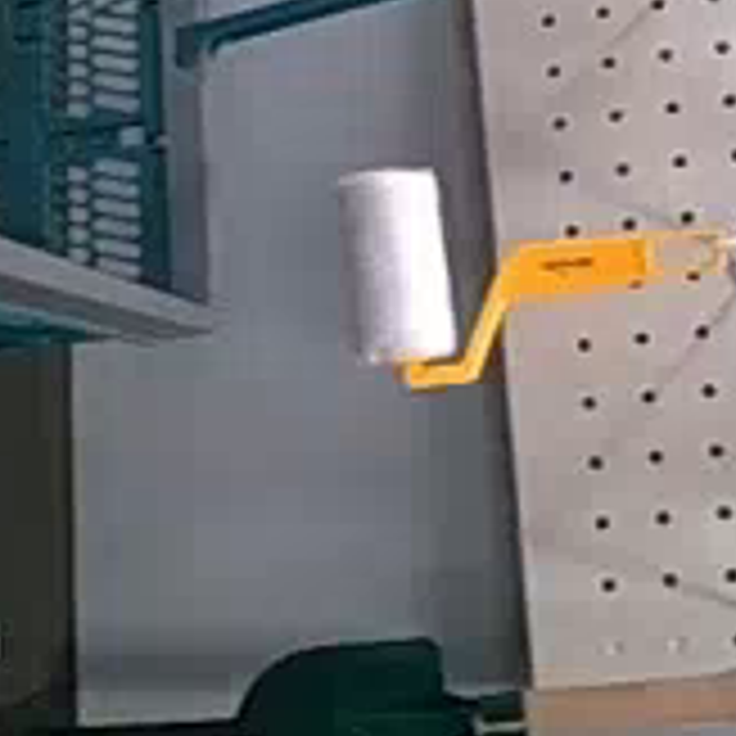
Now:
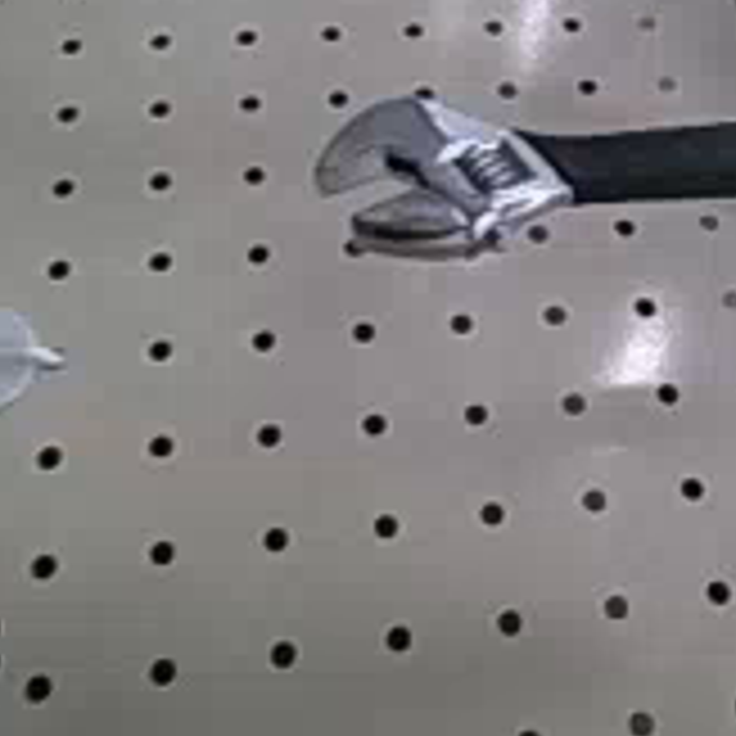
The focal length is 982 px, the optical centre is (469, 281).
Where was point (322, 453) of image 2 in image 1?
out of view
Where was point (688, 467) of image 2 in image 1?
out of view
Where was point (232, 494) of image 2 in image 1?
out of view
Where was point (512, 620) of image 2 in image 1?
out of view
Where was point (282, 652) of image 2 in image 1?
out of view
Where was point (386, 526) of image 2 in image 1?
out of view
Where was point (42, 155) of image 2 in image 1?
out of view
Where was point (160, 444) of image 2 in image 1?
out of view
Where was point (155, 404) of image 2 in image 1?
out of view
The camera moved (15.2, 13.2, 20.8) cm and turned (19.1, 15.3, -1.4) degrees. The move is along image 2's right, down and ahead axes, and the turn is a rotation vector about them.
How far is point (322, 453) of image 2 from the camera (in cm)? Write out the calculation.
In image 1: out of view, so can't triangulate
Depth ~ 26.8 cm
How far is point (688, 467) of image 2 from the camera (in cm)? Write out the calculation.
In image 1: out of view, so can't triangulate
Depth ~ 27.9 cm
